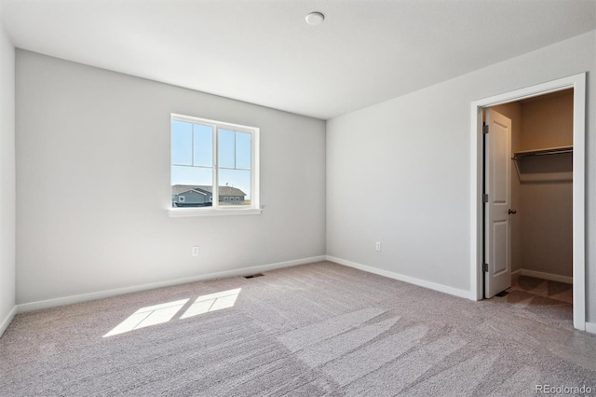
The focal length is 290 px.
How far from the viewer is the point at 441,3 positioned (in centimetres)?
199

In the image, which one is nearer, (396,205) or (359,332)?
(359,332)

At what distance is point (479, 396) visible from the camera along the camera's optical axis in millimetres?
1579

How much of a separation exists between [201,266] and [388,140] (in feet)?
10.0

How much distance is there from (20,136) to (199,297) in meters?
2.29

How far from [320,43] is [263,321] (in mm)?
2500

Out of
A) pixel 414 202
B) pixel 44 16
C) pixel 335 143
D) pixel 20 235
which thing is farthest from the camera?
pixel 335 143

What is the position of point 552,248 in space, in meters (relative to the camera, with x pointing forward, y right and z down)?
(3.89, 3.46, 0.68)

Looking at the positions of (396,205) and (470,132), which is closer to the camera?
(470,132)

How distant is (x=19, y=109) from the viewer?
2.66 metres

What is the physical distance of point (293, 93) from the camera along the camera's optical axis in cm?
374

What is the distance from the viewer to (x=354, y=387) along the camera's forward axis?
166 cm

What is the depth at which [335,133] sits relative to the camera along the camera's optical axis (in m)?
4.85

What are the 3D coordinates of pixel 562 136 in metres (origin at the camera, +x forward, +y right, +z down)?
(3.82, 3.53, -0.83)

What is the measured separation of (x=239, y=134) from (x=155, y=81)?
1.24 meters

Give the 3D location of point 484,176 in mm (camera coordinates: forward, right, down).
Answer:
(3146, 2049, -240)

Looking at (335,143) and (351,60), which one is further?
(335,143)

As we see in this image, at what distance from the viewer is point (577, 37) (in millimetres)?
2402

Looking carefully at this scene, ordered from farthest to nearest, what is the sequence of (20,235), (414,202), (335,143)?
(335,143) → (414,202) → (20,235)

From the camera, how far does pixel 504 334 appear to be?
2.30m

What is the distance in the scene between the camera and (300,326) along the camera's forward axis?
2441mm

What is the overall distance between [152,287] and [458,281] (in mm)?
3517

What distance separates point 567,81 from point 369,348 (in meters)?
2.77
